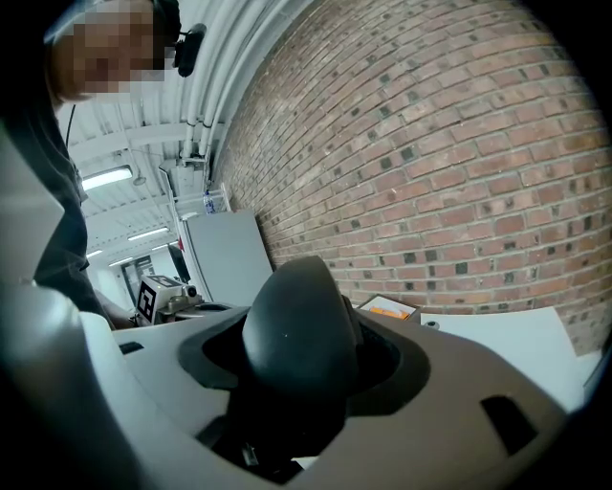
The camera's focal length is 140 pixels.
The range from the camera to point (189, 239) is 0.795 m.
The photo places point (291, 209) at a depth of 0.884 m.
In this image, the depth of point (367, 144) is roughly 0.459 m.
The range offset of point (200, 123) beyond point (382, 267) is 0.515 m.
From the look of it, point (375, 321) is 0.079 m from the camera.
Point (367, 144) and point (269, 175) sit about 0.699 m from each other.
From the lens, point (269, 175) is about 0.955 m away.
